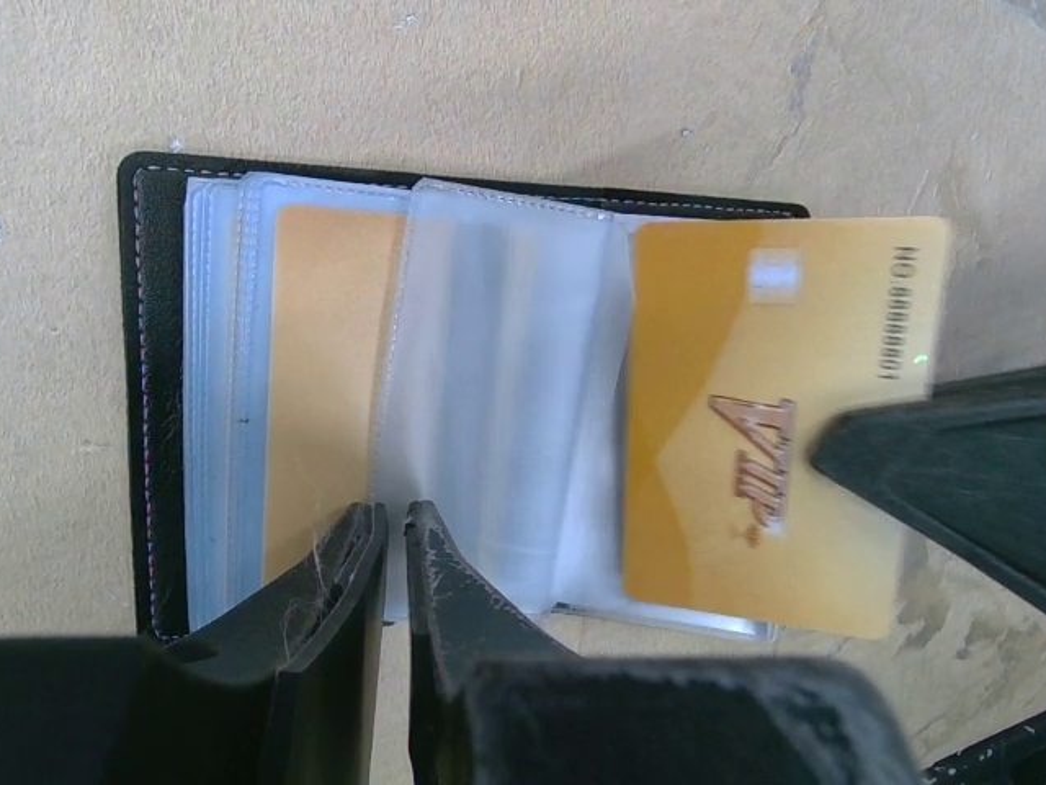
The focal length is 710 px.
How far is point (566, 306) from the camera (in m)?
0.151
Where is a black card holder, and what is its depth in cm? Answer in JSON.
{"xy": [152, 172], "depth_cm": 13.4}
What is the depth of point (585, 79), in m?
0.158
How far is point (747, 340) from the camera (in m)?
0.139
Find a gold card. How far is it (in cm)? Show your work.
Position in the image: (788, 306)
Edge pixels: (772, 620), (793, 221)
Apparent span = √((793 - 772)² + (620 - 221)²) = 400 px
Real span ≈ 8.2 cm
Distance from the camera = focal length × real span / apparent span = 710 × 8.2 / 400 = 14.6 cm
